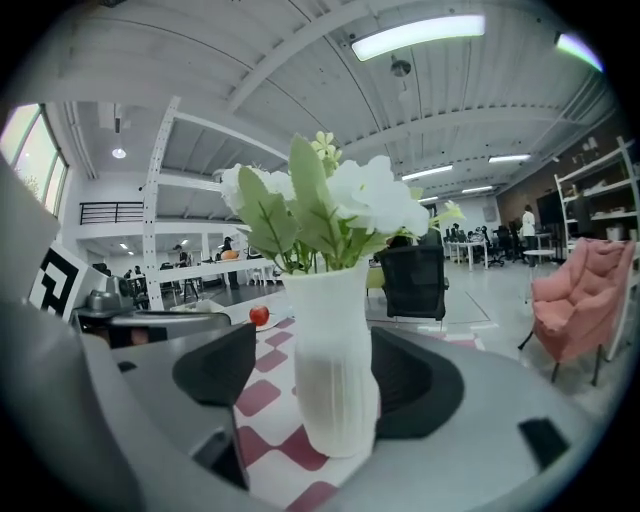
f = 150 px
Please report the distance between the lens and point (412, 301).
The camera is 104.6cm from point (412, 301).
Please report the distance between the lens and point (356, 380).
The camera is 10.5cm from point (356, 380).
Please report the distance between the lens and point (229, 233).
The camera is 569.9cm from point (229, 233).
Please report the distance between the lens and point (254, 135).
The camera is 150.3cm from point (254, 135).
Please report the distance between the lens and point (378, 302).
The camera is 250.4cm from point (378, 302).
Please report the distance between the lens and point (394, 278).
The camera is 110.9cm from point (394, 278).
